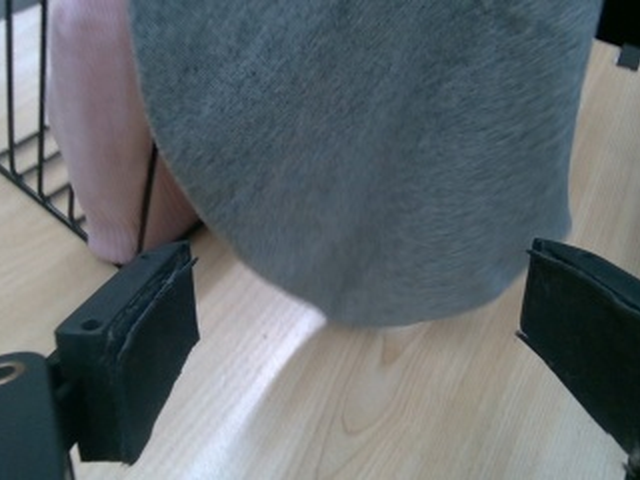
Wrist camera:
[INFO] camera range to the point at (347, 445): 219 mm
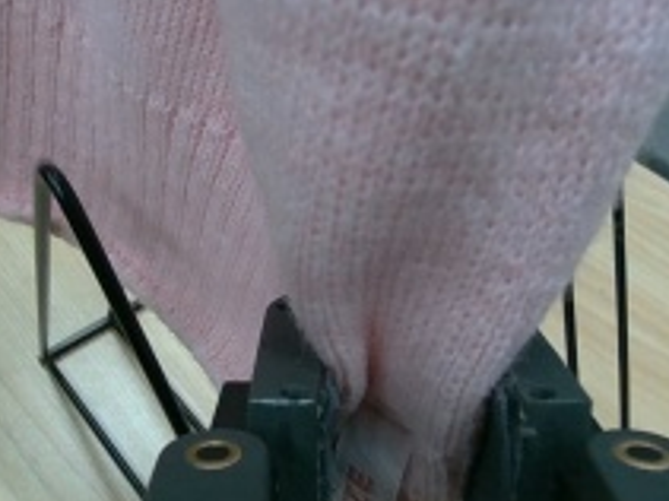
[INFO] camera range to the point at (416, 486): 87 mm
